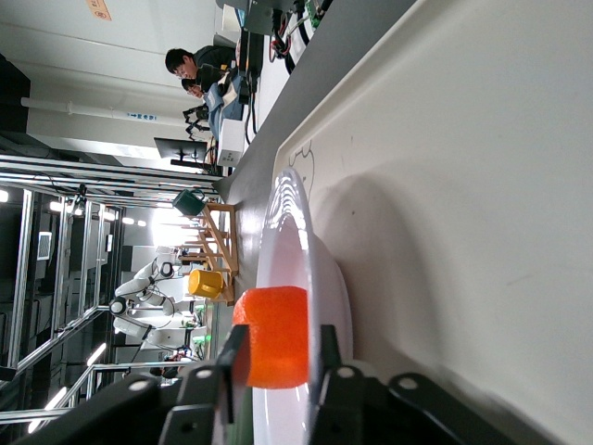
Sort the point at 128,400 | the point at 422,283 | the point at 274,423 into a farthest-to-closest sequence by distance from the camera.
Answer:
the point at 274,423 > the point at 422,283 > the point at 128,400

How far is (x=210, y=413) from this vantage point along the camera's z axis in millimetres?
90

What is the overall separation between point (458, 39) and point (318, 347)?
128mm

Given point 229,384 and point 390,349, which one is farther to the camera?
point 390,349

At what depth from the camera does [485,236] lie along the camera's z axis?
11.3 centimetres

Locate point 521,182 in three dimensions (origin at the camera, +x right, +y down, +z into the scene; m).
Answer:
(0.064, -0.012, 0.102)

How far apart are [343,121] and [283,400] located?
0.692ft

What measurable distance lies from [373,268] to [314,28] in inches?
11.00

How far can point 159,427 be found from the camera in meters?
0.106

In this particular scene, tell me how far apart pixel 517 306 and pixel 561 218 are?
27 mm

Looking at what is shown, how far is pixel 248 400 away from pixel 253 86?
65.4cm

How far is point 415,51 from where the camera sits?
162mm

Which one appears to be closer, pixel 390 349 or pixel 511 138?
pixel 511 138

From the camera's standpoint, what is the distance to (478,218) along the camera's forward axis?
0.117 m

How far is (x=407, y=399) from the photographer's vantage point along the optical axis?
10.2 cm

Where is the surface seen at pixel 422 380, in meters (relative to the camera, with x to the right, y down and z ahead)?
(0.038, 0.048, 0.110)

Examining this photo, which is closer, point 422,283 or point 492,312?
point 492,312

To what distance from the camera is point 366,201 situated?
0.199 meters

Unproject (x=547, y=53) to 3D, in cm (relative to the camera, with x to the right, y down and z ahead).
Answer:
(6.8, -4.7, 9.7)

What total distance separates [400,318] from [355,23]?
0.658 ft

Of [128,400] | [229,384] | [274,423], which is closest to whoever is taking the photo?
[128,400]

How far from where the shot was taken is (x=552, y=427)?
0.087 meters

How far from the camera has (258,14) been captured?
0.503 meters
